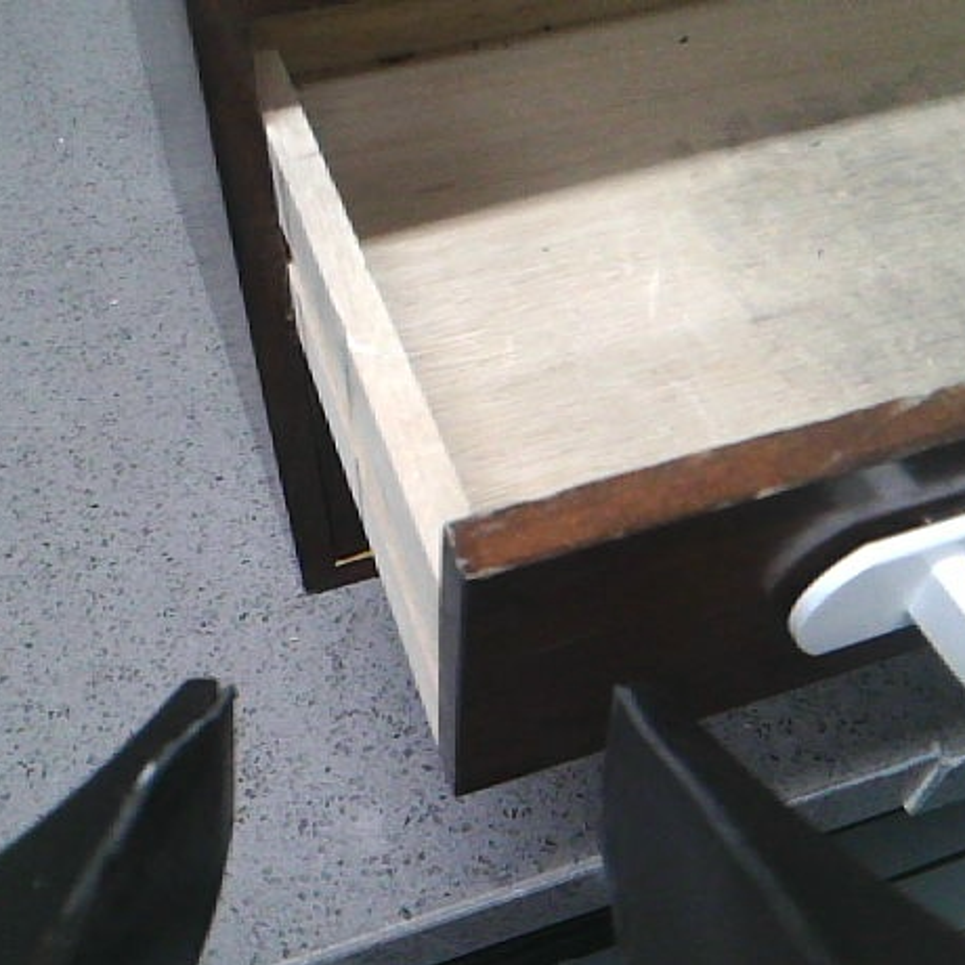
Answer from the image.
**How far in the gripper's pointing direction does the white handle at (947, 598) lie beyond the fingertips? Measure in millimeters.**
I'd say 45 mm.

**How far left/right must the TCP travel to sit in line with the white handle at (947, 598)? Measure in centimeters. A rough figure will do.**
My estimate is 8 cm right.

